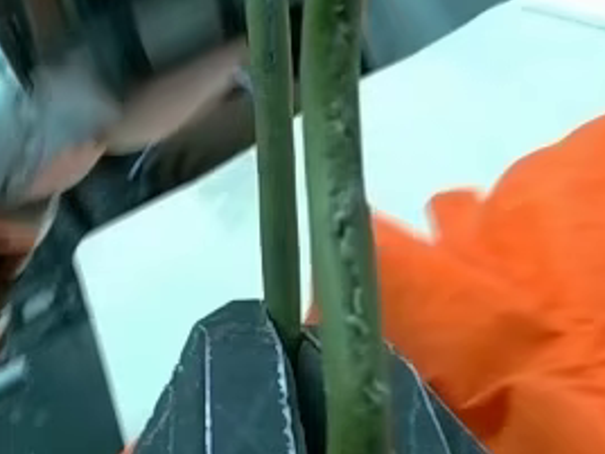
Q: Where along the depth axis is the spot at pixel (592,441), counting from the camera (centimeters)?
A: 26.6
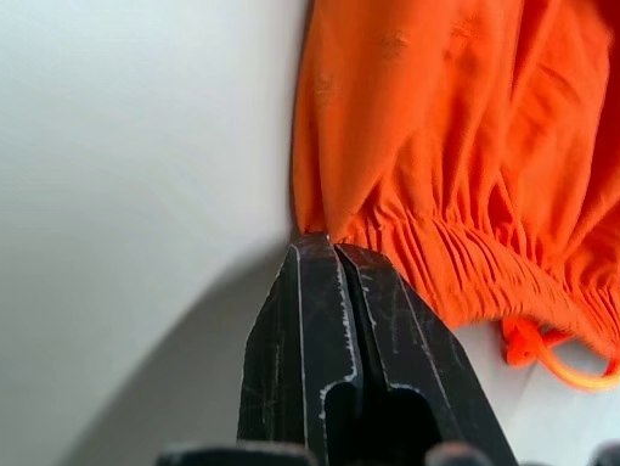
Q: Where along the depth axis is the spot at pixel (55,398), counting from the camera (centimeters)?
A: 7.7
